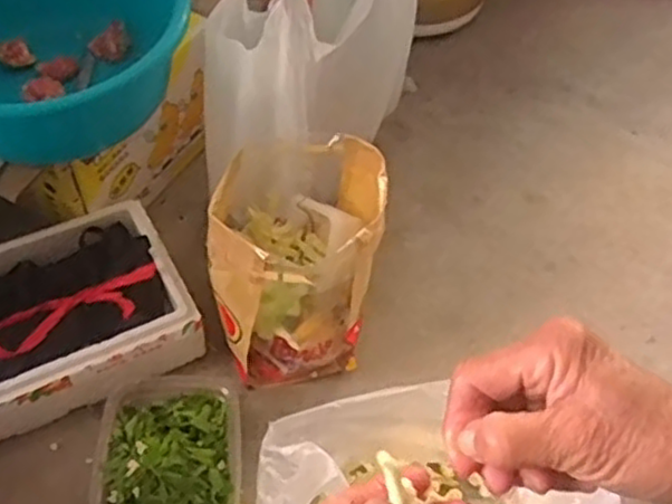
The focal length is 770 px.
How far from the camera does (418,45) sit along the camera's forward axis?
1.190m

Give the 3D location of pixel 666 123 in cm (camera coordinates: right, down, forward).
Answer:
(49.3, -19.1, 117.3)

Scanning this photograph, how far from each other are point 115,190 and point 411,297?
38.6cm

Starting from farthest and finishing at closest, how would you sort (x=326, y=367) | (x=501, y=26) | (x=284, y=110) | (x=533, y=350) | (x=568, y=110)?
(x=501, y=26) → (x=568, y=110) → (x=326, y=367) → (x=284, y=110) → (x=533, y=350)

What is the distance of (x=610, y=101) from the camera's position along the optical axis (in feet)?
3.927

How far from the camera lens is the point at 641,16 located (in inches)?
54.10

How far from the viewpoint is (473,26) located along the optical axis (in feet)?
4.134

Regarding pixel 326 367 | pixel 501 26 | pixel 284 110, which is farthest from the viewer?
pixel 501 26

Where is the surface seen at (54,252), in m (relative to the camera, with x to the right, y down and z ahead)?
(-0.327, 0.000, 0.876)

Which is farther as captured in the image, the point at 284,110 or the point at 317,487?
the point at 284,110

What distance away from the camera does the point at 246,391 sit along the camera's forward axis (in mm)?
845

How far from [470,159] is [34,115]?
1.924 ft

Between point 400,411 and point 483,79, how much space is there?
670 millimetres

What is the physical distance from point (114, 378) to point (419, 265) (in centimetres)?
39.8

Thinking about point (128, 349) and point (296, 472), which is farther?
point (128, 349)

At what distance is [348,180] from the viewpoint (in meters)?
0.866

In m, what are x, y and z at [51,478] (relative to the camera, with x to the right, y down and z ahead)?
(-0.298, 0.237, 0.790)

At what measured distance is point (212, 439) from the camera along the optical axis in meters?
0.783

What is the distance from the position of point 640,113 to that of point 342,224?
60.4cm

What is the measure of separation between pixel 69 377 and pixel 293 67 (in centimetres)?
38.8

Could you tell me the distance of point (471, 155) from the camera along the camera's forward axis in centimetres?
108.7

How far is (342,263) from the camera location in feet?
2.404
